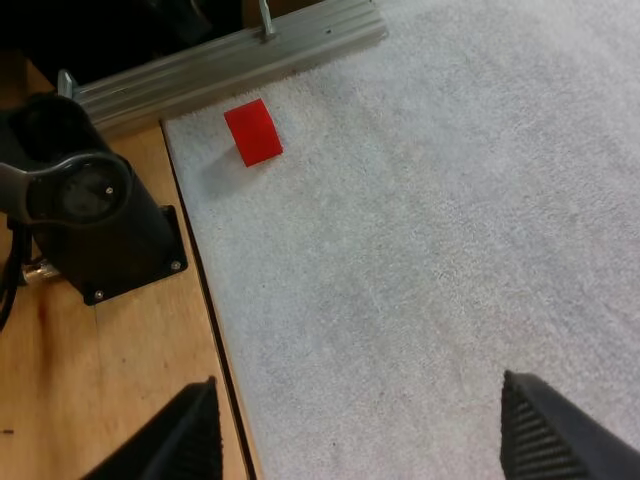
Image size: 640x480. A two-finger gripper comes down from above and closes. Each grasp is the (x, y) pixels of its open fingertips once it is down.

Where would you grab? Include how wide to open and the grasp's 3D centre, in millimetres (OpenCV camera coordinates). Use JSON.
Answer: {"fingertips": [[226, 151], [284, 128]], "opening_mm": 61, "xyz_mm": [-69, -105, 588]}

